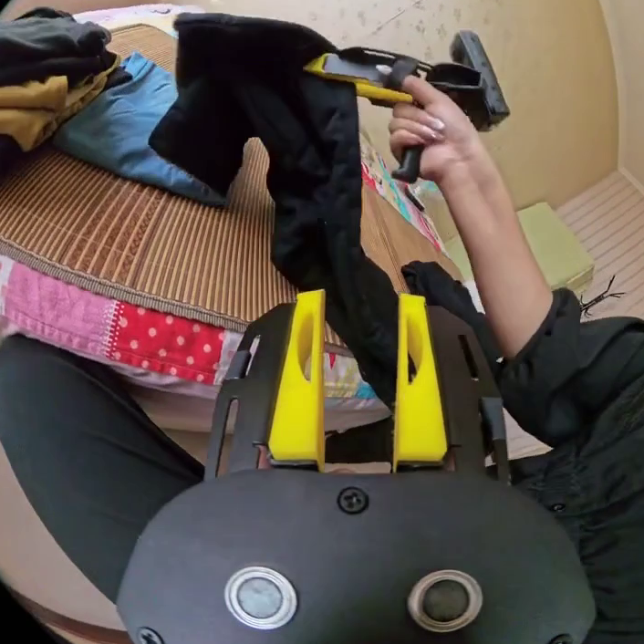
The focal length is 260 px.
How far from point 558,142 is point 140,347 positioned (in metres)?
3.140

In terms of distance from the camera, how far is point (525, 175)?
1.736 meters

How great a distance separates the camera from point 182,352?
0.266m

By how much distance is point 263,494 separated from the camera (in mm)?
52

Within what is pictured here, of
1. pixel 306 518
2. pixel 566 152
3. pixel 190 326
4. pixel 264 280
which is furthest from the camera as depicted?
pixel 566 152

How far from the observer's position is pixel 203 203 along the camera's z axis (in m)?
0.352

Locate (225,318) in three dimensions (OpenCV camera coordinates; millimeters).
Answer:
(-114, -3, 297)

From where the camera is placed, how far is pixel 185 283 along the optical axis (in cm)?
28.0

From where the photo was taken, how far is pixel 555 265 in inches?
68.03

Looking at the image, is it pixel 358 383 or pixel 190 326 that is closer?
pixel 190 326

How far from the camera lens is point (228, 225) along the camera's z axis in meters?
0.366

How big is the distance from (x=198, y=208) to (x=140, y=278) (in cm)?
15.6

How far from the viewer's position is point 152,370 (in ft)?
0.824

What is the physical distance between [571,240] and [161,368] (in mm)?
3071

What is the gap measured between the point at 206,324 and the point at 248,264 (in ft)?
0.398

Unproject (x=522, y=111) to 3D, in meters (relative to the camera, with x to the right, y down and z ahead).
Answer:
(1.557, -1.701, 1.205)

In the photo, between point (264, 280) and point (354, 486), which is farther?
point (264, 280)

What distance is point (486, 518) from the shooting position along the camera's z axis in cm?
4.0

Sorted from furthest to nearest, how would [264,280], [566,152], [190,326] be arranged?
[566,152], [264,280], [190,326]

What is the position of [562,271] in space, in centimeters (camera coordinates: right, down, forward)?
(221.7, -43.6, 168.2)

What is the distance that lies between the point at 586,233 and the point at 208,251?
355.1 cm

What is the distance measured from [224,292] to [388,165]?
1874mm

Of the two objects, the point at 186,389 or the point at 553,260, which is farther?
the point at 553,260
